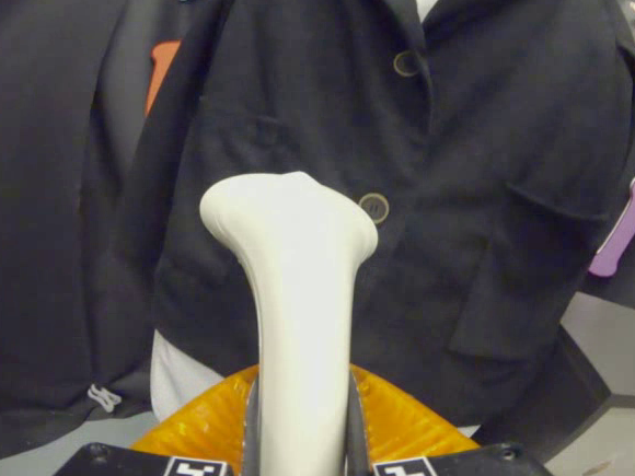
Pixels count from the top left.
How far off is the black jacket at 475,158 from whoever took this picture? I need it in cm. Answer in JSON. Answer: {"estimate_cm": 23.0}
What's the distance to the white garment steamer at 296,344 from the camera position? I need it in cm. Answer in JSON. Answer: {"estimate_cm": 11.4}
The spot at pixel 68,128 nearer to the lens than the spot at pixel 510,192? Answer in JSON. Answer: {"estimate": false}
Does the spot at pixel 437,123 or the spot at pixel 158,12 sit farther from the camera? Answer in JSON. Answer: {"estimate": "spot at pixel 158,12"}
